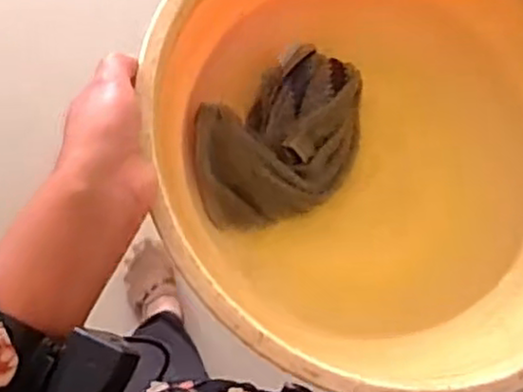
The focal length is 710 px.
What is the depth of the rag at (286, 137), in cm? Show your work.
Endpoints: (297, 46), (297, 216)
True size ≈ 13.8 cm
Size in pixels = 216 − 46 = 170 px
Depth = focal length × true size ÷ size in pixels = 710 × 13.8 ÷ 170 = 57.6 cm
